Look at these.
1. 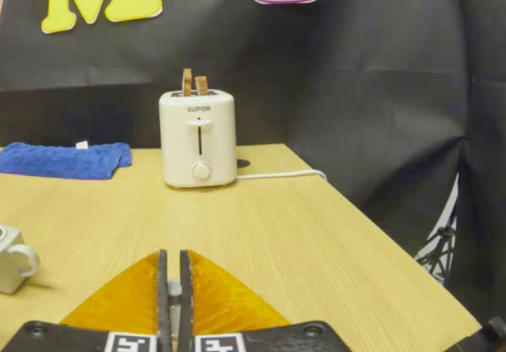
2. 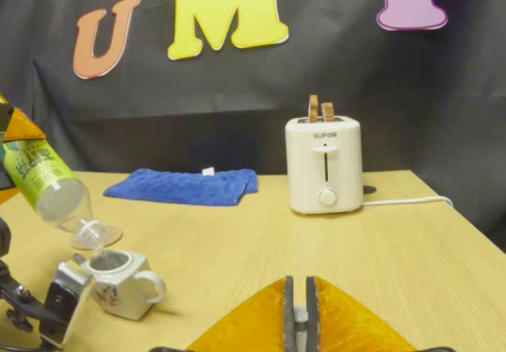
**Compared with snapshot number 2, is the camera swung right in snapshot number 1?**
Yes

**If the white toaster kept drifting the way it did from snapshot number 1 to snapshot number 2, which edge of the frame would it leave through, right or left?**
Right

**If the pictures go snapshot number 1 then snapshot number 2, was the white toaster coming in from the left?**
Yes

